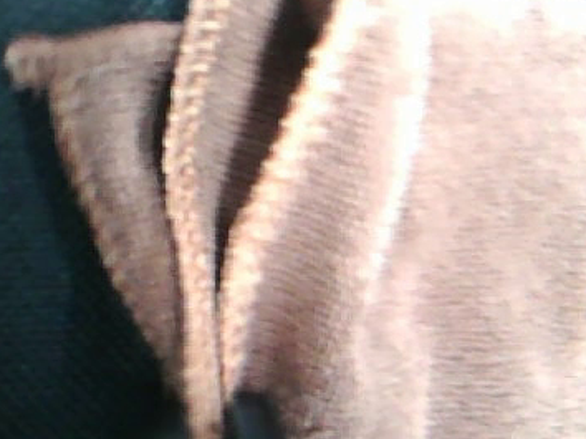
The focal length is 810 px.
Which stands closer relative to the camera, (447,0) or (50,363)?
(50,363)

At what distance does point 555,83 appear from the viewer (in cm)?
15.6

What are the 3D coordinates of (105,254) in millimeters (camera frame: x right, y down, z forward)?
(-26, 5, 113)

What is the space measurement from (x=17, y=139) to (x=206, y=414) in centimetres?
4.5

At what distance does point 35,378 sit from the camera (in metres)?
0.110

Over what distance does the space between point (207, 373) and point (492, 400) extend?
0.058m

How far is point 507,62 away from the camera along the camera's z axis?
151 millimetres

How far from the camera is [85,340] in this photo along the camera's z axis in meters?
0.113

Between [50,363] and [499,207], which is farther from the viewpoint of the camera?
[499,207]

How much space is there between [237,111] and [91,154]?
0.023m

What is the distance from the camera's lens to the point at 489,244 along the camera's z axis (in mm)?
147

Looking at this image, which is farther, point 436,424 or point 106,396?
point 436,424

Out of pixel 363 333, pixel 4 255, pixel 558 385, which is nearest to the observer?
pixel 4 255

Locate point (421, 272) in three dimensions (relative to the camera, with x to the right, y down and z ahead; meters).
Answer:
(0.021, 0.009, 0.140)

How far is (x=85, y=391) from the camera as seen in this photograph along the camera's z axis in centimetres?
11.3

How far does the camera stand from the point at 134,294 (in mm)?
113

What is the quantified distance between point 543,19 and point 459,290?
52 millimetres

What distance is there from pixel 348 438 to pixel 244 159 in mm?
45

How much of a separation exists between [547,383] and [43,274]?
91 millimetres

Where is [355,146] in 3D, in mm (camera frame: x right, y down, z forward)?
(9, -11, 124)

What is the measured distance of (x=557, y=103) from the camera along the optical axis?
156mm

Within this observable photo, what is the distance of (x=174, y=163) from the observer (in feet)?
0.370

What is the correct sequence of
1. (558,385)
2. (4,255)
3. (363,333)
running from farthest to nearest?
(558,385) → (363,333) → (4,255)
